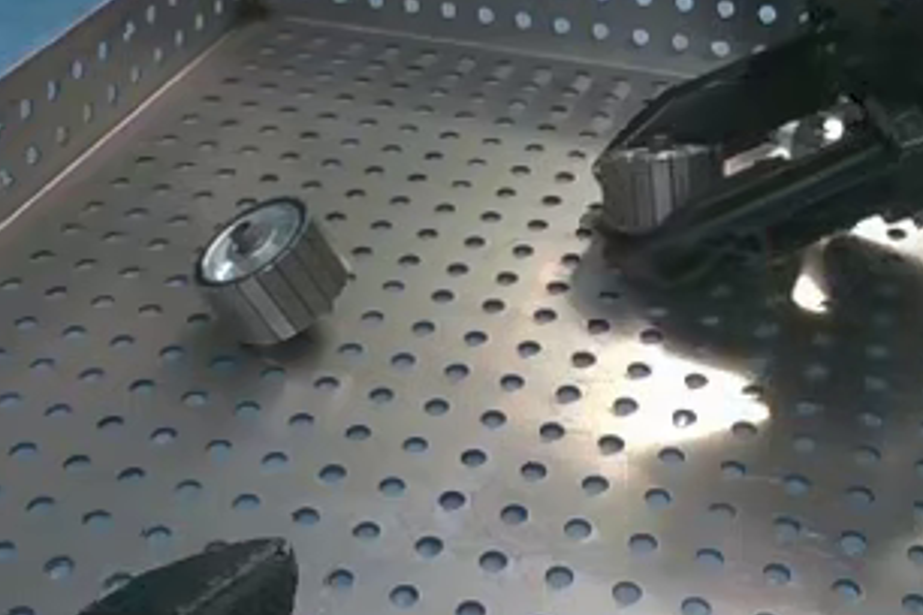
> How wide do my fingers need to spread to hold the metal roller at (272, 272)? No need to be exact. Tell me briefly.
Close to 0.03 m.
